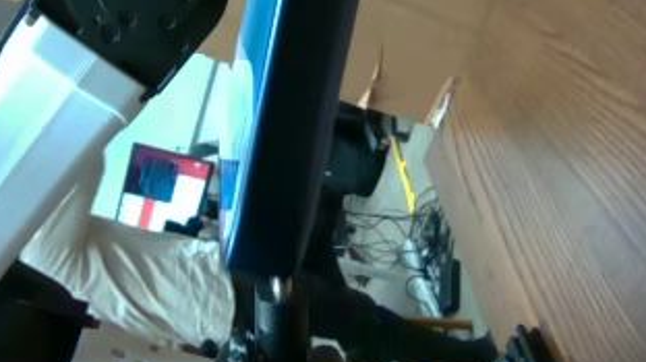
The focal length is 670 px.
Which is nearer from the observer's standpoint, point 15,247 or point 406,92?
point 15,247

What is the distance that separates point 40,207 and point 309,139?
241mm

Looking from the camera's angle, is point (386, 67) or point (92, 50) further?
point (386, 67)

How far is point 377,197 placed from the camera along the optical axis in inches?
136.78

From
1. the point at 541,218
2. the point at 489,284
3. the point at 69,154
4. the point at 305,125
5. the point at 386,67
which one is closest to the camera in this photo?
the point at 305,125

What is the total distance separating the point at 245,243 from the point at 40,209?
23.3cm

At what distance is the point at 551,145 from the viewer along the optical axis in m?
0.63

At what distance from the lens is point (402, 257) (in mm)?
2989

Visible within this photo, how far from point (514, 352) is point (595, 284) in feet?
0.29

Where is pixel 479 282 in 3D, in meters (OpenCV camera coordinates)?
(0.158, 0.102, 0.698)

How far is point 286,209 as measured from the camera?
0.250ft

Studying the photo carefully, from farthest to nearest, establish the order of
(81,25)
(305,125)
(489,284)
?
1. (489,284)
2. (81,25)
3. (305,125)

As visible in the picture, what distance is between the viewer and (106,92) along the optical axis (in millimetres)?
254

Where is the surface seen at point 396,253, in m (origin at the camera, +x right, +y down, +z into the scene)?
(0.323, 0.318, 3.039)

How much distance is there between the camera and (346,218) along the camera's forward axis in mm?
3538

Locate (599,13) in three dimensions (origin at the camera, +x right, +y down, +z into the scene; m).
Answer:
(0.253, -0.154, 0.612)

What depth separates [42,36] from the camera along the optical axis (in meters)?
0.24

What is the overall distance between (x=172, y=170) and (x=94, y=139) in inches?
95.98

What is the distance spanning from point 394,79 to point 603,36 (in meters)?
0.33

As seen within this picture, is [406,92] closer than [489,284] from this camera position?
No

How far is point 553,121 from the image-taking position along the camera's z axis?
64.1 cm

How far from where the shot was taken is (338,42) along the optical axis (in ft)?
0.23

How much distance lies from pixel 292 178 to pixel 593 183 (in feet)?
1.76
